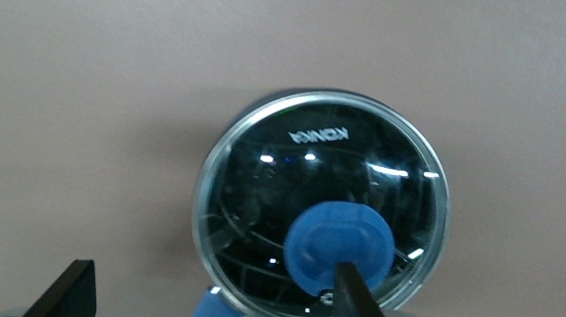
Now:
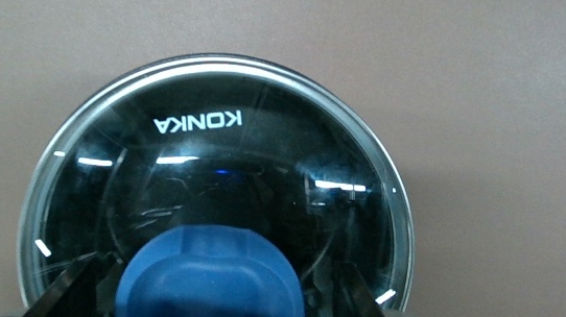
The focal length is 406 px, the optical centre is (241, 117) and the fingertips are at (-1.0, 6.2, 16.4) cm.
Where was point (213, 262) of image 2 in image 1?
[342, 223]
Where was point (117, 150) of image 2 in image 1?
[264, 152]
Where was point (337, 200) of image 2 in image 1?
[404, 185]
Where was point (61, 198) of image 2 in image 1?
[226, 181]
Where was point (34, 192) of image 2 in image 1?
[208, 175]
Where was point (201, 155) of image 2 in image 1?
[321, 156]
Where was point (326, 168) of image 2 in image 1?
[398, 165]
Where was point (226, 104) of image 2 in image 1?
[336, 124]
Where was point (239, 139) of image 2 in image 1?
[346, 147]
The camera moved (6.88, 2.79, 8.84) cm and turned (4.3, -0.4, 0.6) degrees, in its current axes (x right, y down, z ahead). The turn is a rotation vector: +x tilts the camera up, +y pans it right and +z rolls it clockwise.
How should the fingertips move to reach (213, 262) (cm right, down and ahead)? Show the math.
Same point in image 1: (342, 223)
Lens distortion: small
With the camera's turn undone = (342, 223) rotated by (-4.3, 0.4, -0.6) degrees = (349, 255)
Disparity in x = 349 - 213 = 136 px
Pixels from centre = 349 - 241 = 108 px
Depth = (focal length * move right - pixels from centre * move ahead) / disparity = (406 * 6.88 - 108 * 8.84) / 136 = (2793.28 - 954.72) / 136 = 1838.56 / 136 = 13.5 cm
Right of the camera = (x - centre x) * depth / focal length = (213 - 241) * 13.5 / 406 = -0.9 cm
Down from the camera = (y - centre y) * depth / focal length = (262 - 117) * 13.5 / 406 = 4.8 cm
Offset = (right, down, depth) - fingertips = (-0.9, 4.8, 13.5) - (-1.0, 6.2, 16.4) = (0.1, -1.4, -2.9) cm
Would closing now pinch that exact spot? maybe
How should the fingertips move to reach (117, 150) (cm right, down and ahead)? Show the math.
Same point in image 1: (264, 152)
Lens distortion: small
With the camera's turn undone = (264, 152) rotated by (-4.3, 0.4, -0.6) degrees = (268, 183)
Disparity in x = 268 - 117 = 151 px
Pixels from centre = 268 - 241 = 27 px
Depth = (focal length * move right - pixels from centre * move ahead) / disparity = (406 * 6.88 - 27 * 8.84) / 151 = (2793.28 - 238.68) / 151 = 2554.6 / 151 = 16.9 cm
Right of the camera = (x - centre x) * depth / focal length = (117 - 241) * 16.9 / 406 = -5.2 cm
Down from the camera = (y - centre y) * depth / focal length = (150 - 117) * 16.9 / 406 = 1.4 cm
Offset = (right, down, depth) - fingertips = (-5.2, 1.4, 16.9) - (-1.0, 6.2, 16.4) = (-4.2, -4.8, 0.5) cm
Would closing now pinch that exact spot? no
